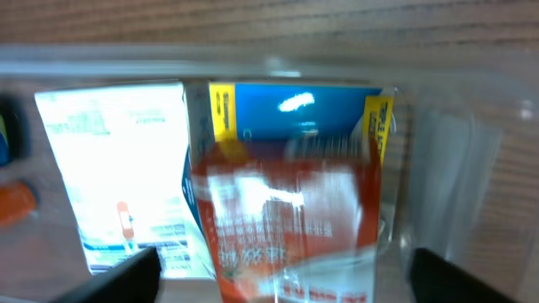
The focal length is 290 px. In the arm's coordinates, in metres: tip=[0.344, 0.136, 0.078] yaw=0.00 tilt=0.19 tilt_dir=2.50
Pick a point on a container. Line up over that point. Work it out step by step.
Container: pixel (474, 195)
Spot straight below the gripper: (289, 229)
Offset right in the image ≈ 0.098 m
Offset up in the image ≈ -0.007 m (as if seen from straight overhead; perspective puts the point's pixel above the landing spot)
Image right, in the arm's axes = (cos(yaw), sin(yaw)) = (cos(0.00), sin(0.00)) = (1.000, 0.000)
Image up, in the arm's axes = (-sin(yaw), cos(yaw)) = (0.000, 1.000)
Move = offset right * image right + offset up * image up = 0.098 * (1.000, 0.000) + (-0.007) * (0.000, 1.000) = (0.098, -0.007) m
New position = tip + move = (0.344, 0.136) + (0.098, -0.007) = (0.442, 0.129) m
Distance to move = sqrt(0.098^2 + (-0.007)^2) = 0.098 m
Lined up before the move (within 0.02 m)? 0.098 >= 0.02, so no
